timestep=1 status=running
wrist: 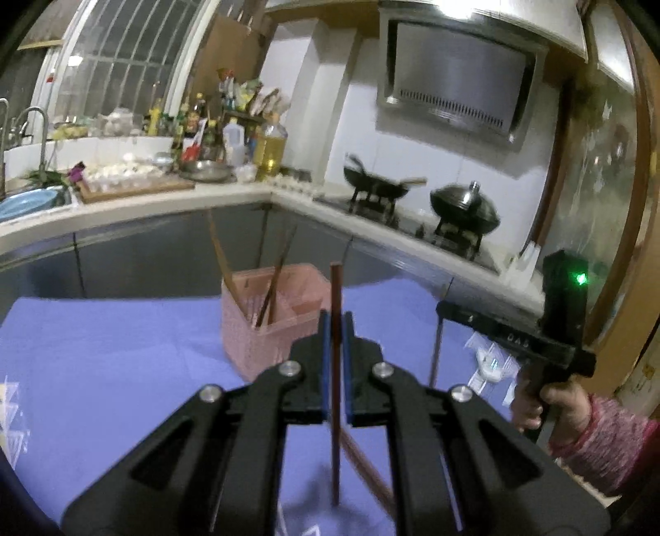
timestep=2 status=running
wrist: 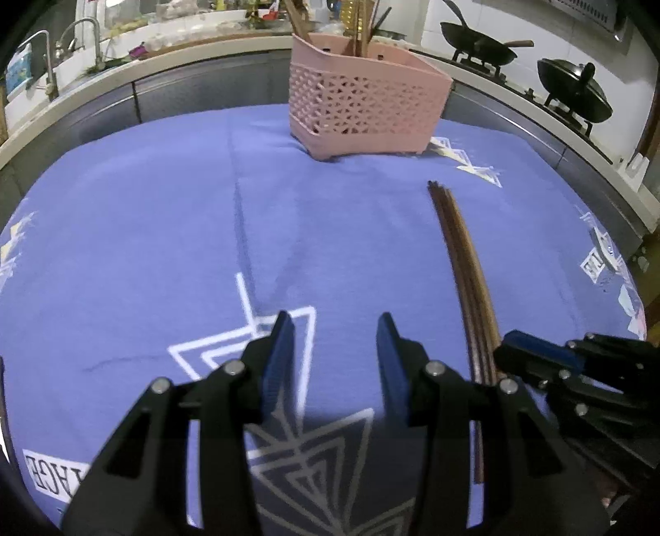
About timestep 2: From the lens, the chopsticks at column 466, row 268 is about 170 mm away.
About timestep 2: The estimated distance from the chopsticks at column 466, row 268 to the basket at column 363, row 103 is 165 mm.
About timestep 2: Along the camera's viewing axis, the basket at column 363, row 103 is 196 mm out.
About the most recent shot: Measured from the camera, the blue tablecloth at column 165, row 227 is 153 mm away.
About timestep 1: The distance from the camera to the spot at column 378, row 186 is 948 mm.
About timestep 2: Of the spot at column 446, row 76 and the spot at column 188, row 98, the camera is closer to the spot at column 446, row 76.
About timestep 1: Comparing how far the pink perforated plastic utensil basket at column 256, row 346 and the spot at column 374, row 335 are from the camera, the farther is the spot at column 374, row 335.
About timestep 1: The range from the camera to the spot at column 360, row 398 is 72 mm.
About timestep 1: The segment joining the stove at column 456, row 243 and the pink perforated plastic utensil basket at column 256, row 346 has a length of 879 mm.
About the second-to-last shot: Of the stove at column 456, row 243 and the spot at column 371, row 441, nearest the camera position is the spot at column 371, row 441.
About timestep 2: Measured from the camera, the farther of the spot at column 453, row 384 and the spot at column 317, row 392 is the spot at column 317, row 392.
